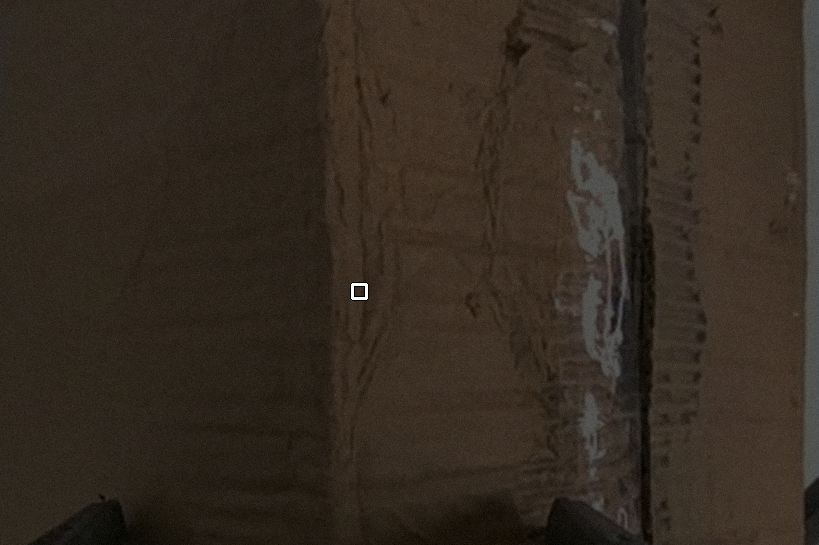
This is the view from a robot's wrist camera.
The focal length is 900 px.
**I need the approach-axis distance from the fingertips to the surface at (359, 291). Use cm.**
about 0.7 cm

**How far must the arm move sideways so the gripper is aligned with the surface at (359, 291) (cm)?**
0.5 cm to the right

